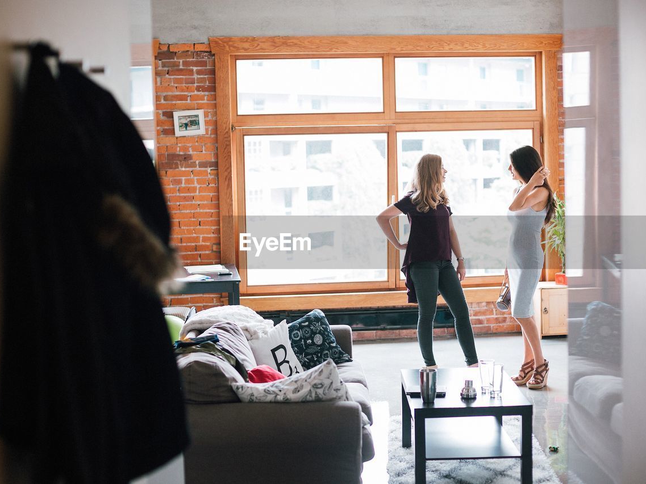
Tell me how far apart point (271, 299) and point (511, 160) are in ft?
8.35

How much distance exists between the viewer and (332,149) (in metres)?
5.85

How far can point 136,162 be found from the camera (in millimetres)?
1022

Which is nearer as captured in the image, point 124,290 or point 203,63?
point 124,290

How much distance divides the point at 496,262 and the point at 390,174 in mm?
1319

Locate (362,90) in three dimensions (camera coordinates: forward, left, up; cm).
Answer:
(583, -35, 137)

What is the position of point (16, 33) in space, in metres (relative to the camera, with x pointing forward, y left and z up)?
(0.94, 0.44, 0.30)

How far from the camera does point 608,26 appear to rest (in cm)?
199

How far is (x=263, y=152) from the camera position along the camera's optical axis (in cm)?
583

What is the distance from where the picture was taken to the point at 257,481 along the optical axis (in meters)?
2.23

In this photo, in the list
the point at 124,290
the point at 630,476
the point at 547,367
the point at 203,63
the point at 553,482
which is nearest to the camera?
the point at 124,290

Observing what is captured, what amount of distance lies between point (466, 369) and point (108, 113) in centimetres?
278

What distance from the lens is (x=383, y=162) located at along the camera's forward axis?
232 inches

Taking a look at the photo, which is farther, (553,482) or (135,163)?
(553,482)

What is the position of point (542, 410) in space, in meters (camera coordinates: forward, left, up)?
(3.88, -1.33, -1.02)

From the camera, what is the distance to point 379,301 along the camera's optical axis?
585cm

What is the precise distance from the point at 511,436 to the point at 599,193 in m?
1.82

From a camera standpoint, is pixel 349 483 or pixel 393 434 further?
pixel 393 434

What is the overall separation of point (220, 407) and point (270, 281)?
3.69 metres

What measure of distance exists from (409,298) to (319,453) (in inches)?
86.3

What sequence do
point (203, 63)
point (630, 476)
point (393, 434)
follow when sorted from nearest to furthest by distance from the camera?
point (630, 476) < point (393, 434) < point (203, 63)

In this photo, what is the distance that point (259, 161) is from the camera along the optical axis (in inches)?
230

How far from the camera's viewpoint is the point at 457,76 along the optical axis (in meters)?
5.91
